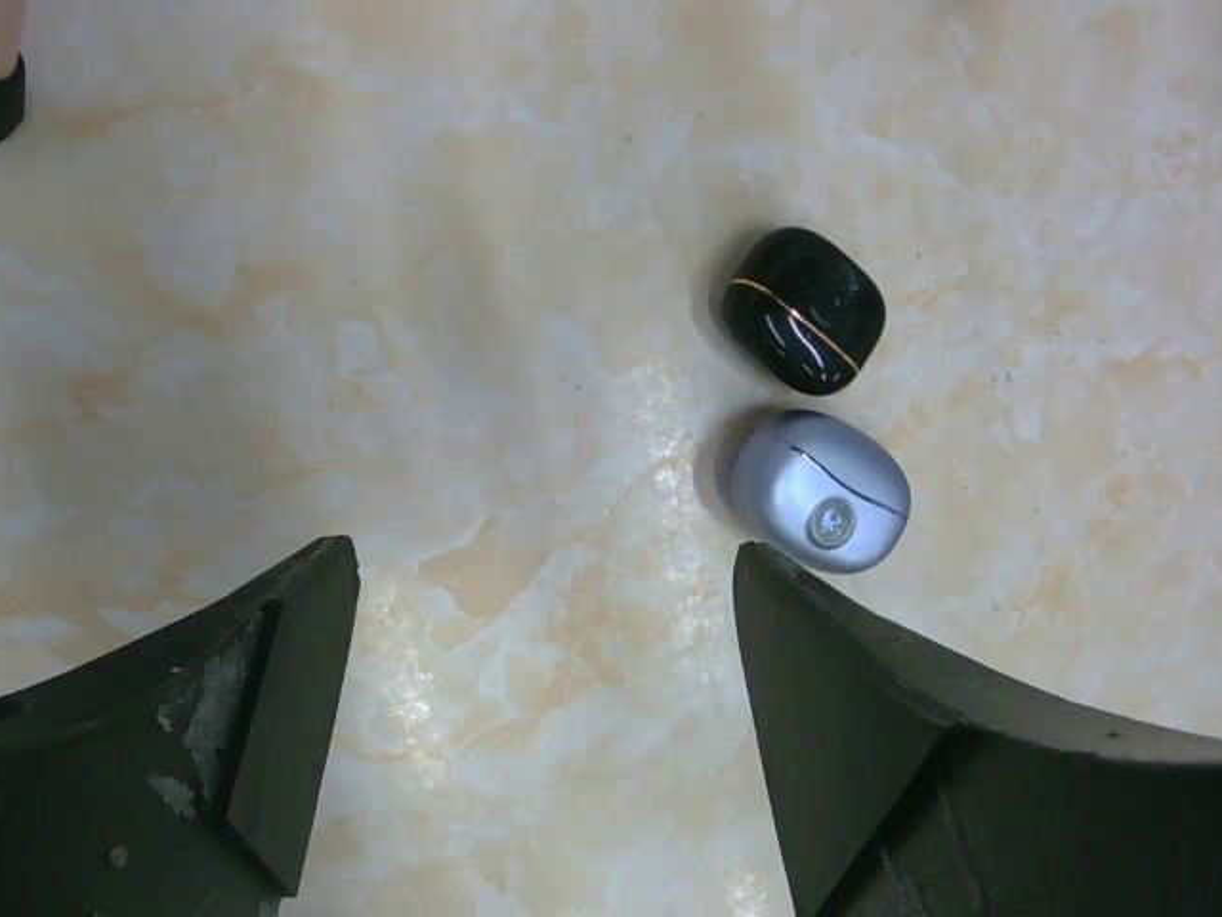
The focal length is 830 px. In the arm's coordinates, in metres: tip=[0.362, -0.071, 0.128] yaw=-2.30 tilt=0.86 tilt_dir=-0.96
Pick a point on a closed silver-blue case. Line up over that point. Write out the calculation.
Closed silver-blue case: pixel (820, 490)
Going straight down, the gripper lands at: (446, 506)
Error right in the image ~ 0.114 m
Error up in the image ~ 0.006 m
Image right, in the arm's axes = (cos(yaw), sin(yaw)) = (cos(-2.30), sin(-2.30)) = (-0.666, -0.746)
Image up, in the arm's axes = (-sin(yaw), cos(yaw)) = (0.746, -0.666)
Move = error right * image right + error up * image up = 0.114 * (-0.666, -0.746) + 0.006 * (0.746, -0.666) = (-0.071, -0.089) m
Target = tip + move = (0.362, -0.071) + (-0.071, -0.089) = (0.291, -0.160) m
Distance to move = sqrt((-0.071)**2 + (-0.089)**2) = 0.114 m
Lined up before the move (within 0.02 m)? 0.114 >= 0.02, so no
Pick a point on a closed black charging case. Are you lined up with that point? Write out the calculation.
Closed black charging case: pixel (802, 308)
Going straight down, the gripper lands at: (446, 506)
Error right in the image ~ 0.108 m
Error up in the image ~ 0.062 m
Image right, in the arm's axes = (cos(yaw), sin(yaw)) = (cos(-2.30), sin(-2.30)) = (-0.666, -0.746)
Image up, in the arm's axes = (-sin(yaw), cos(yaw)) = (0.746, -0.666)
Move = error right * image right + error up * image up = 0.108 * (-0.666, -0.746) + 0.062 * (0.746, -0.666) = (-0.026, -0.122) m
Target = tip + move = (0.362, -0.071) + (-0.026, -0.122) = (0.336, -0.193) m
Distance to move = sqrt((-0.026)**2 + (-0.122)**2) = 0.125 m
Lined up (within 0.02 m)? 0.125 >= 0.02, so no
